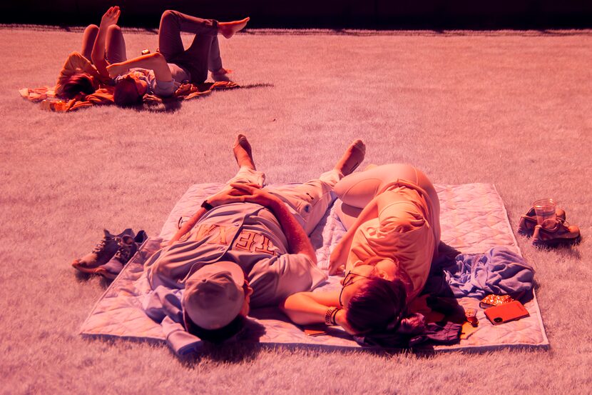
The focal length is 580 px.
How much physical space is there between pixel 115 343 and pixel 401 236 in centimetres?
121

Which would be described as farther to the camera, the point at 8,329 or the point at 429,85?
the point at 429,85

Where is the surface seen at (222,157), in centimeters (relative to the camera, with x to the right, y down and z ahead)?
(-54, -29, 429)

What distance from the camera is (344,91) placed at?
5.75 meters

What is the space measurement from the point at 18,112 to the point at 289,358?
13.9 feet

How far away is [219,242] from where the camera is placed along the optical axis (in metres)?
2.54

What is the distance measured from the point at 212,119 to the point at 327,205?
201cm

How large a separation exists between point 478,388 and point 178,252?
131 centimetres

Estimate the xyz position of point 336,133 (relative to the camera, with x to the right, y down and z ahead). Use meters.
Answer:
(0.32, -0.51, 4.65)

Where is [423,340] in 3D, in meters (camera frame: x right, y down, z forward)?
(0.49, 0.55, 2.24)

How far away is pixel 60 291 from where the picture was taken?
2.69 metres

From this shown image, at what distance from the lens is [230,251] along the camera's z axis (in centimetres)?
249

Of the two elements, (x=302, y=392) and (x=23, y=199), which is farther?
(x=23, y=199)

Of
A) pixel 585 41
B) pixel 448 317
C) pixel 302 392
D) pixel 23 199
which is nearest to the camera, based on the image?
pixel 302 392

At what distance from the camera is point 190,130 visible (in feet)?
15.9

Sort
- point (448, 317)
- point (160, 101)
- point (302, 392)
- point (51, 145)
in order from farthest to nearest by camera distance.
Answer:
point (160, 101), point (51, 145), point (448, 317), point (302, 392)

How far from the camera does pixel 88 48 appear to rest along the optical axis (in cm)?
581

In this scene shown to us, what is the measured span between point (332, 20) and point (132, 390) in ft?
26.4

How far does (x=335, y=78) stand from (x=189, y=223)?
12.2 feet

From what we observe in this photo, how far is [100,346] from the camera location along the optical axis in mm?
2275

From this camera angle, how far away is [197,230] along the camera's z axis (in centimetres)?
268

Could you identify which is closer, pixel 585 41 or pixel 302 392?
pixel 302 392

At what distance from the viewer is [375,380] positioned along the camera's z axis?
2.09m
